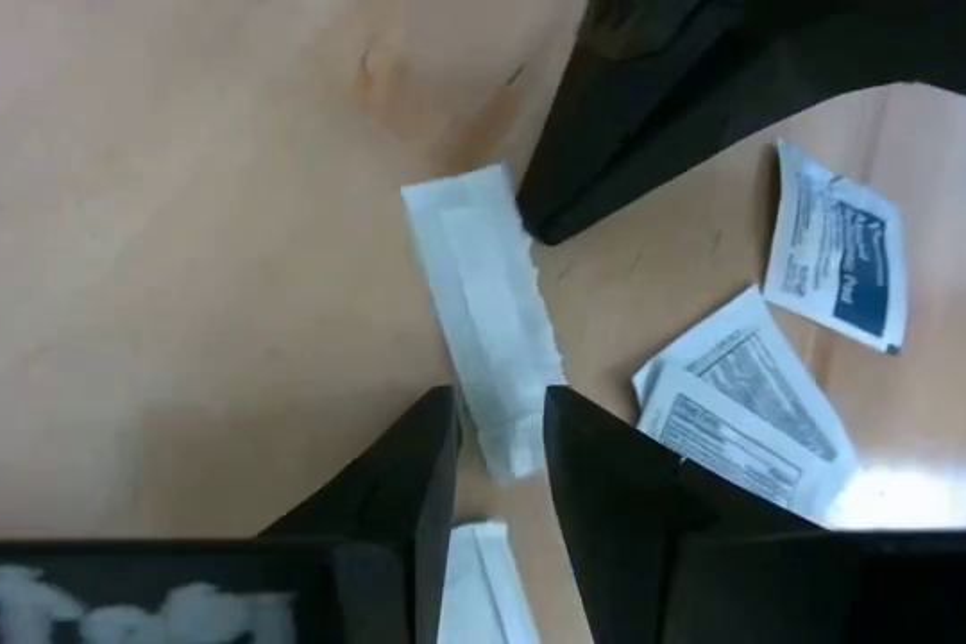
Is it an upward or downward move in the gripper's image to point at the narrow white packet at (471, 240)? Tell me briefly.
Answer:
Needs to go up.
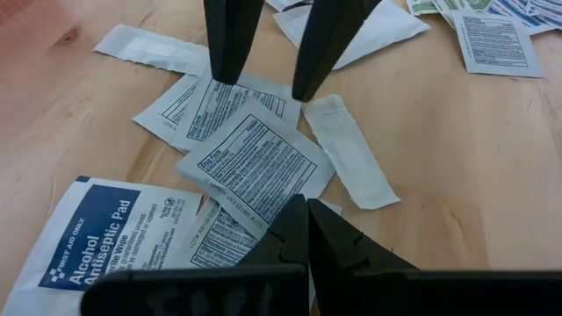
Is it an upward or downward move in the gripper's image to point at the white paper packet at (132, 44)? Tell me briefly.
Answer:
Needs to go up.
